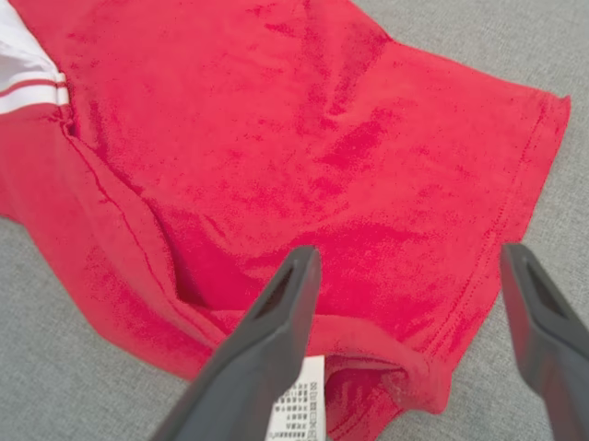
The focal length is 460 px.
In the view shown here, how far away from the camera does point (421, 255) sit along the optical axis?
230mm

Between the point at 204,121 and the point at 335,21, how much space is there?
9.9 centimetres

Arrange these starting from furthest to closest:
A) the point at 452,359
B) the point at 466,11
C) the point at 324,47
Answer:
the point at 466,11
the point at 324,47
the point at 452,359

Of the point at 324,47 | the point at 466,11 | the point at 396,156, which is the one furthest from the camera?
the point at 466,11

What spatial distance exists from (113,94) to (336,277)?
0.18 meters

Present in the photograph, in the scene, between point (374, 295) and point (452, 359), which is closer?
point (452, 359)

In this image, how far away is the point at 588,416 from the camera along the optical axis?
58 mm

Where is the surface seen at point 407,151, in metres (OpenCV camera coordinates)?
(0.065, -0.040, 0.256)

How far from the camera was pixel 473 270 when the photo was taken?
0.22 meters

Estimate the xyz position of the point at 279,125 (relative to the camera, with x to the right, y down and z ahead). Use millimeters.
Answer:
(-8, -56, 274)

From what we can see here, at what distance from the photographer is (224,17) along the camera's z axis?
314 millimetres

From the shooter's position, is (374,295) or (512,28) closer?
(374,295)

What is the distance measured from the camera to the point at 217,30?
1.018 feet

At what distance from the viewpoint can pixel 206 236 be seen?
0.803 ft

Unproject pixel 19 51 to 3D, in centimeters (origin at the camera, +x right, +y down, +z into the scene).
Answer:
(-15.5, -9.8, 29.3)

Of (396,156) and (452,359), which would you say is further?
(396,156)

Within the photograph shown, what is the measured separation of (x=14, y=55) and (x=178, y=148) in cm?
10.9

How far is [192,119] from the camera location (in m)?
0.29

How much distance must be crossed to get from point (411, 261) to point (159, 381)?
13.8 centimetres

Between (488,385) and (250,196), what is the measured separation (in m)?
0.16

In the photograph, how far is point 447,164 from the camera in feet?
0.82

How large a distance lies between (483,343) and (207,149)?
0.18 metres

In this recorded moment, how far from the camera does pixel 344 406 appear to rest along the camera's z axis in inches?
7.89
